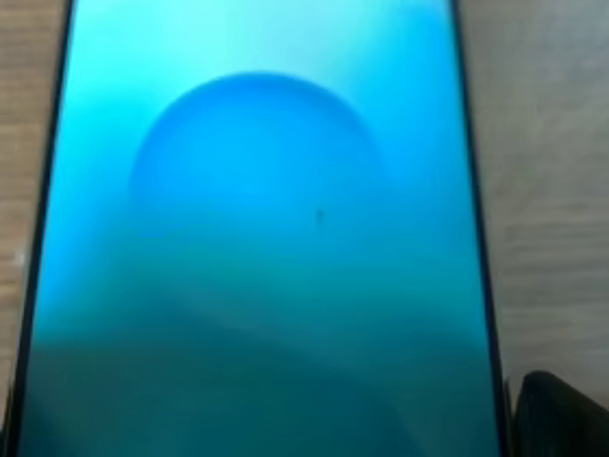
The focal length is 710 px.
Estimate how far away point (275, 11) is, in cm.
11.5
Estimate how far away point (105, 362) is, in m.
0.095
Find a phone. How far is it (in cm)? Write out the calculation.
Location: (255, 401)
Endpoints: (33, 252), (483, 248)
Apparent size = √((483 − 33)² + (252 − 248)²) = 450 px
Physical size ≈ 6.5 cm
Depth = focal length × physical size ÷ apparent size = 710 × 6.5 ÷ 450 = 10.3 cm
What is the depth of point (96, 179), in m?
0.102
